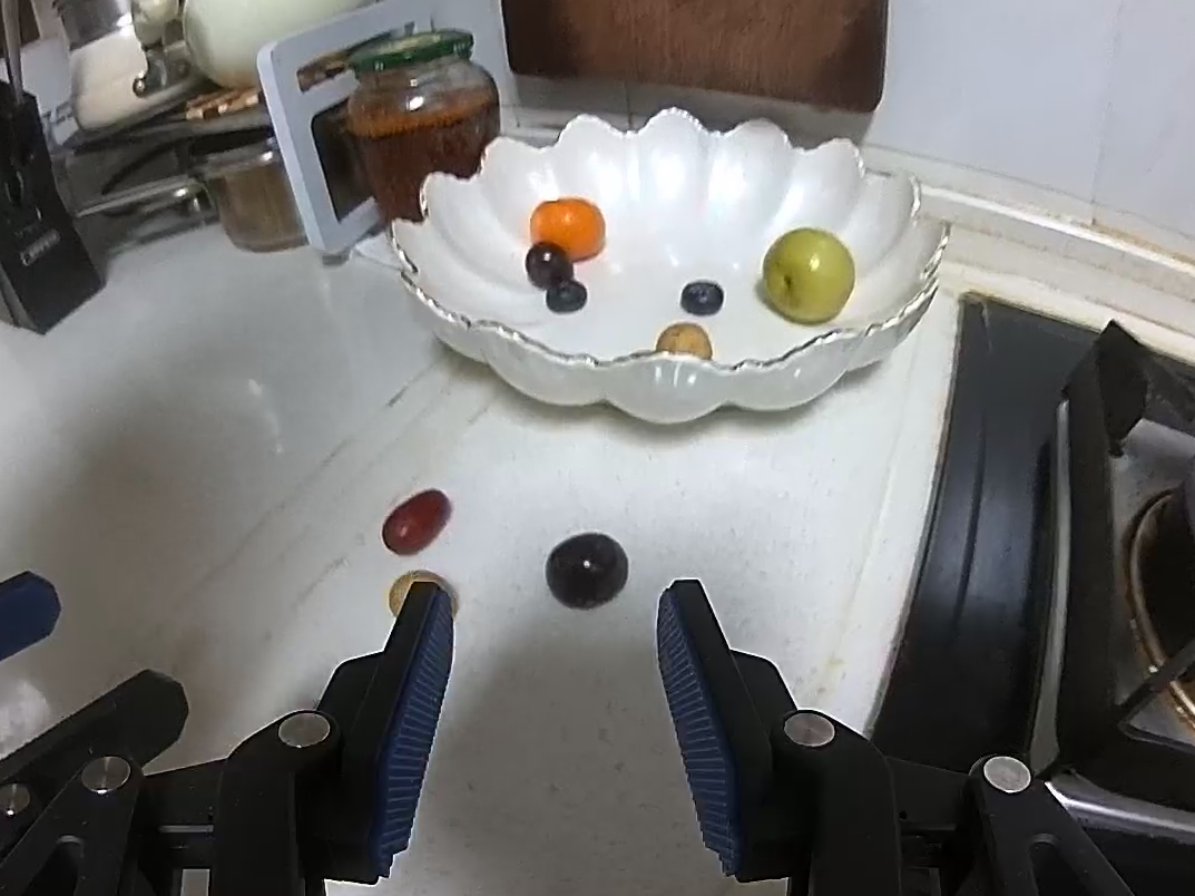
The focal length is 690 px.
Suppose two copies of the knife block at (x=28, y=259) slid sideways at the same speed in opposite directions. Which way, left or right, is the one that exits the photo last going? Format: JSON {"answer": "right"}
Were the photo printed and hung upside down on a wall, which of the knife block at (x=28, y=259) or the dark fruit at (x=585, y=571) would be seen nearer the floor? Format: JSON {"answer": "the knife block"}
Compared with the knife block at (x=28, y=259), which side edge of the frame is the dark fruit at (x=585, y=571) farther from, left or right? Format: JSON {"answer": "left"}
